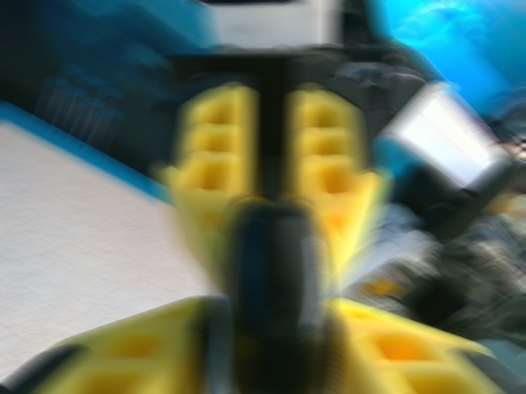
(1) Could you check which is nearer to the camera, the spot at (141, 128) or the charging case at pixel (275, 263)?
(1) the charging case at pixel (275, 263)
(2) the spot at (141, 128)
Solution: (1) the charging case at pixel (275, 263)
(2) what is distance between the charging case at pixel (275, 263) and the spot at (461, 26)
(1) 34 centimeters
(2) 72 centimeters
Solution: (2) 72 centimeters
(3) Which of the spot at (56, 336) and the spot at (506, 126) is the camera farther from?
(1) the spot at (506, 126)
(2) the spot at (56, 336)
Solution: (1) the spot at (506, 126)
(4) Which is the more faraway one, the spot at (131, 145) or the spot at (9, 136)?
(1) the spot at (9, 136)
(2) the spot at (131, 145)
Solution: (2) the spot at (131, 145)
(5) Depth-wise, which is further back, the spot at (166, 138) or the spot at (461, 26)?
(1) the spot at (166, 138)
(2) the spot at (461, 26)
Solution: (2) the spot at (461, 26)
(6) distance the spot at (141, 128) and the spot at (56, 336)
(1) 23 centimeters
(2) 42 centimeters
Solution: (2) 42 centimeters
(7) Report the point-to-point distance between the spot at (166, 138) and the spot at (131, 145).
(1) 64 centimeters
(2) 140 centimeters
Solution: (1) 64 centimeters
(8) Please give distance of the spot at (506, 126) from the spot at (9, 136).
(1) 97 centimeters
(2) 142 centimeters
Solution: (1) 97 centimeters
